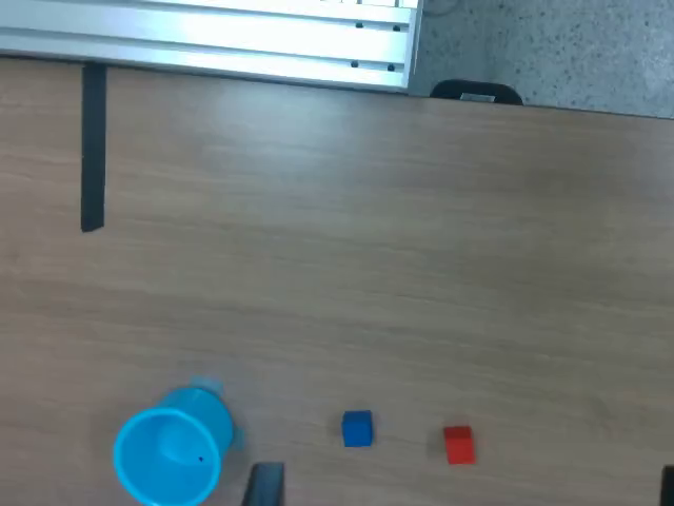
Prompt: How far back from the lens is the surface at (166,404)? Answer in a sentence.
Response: Measured from the camera, the surface at (166,404) is 59.5 cm away.

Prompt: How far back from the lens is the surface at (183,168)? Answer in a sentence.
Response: Measured from the camera, the surface at (183,168) is 60.6 cm away.

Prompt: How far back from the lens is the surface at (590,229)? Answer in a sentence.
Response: Measured from the camera, the surface at (590,229) is 57.6 cm away.

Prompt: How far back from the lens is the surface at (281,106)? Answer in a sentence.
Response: Measured from the camera, the surface at (281,106) is 58.5 cm away.

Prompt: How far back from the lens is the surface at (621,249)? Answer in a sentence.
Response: Measured from the camera, the surface at (621,249) is 57.6 cm away.

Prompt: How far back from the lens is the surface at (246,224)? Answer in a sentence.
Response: Measured from the camera, the surface at (246,224) is 60.9 cm away.

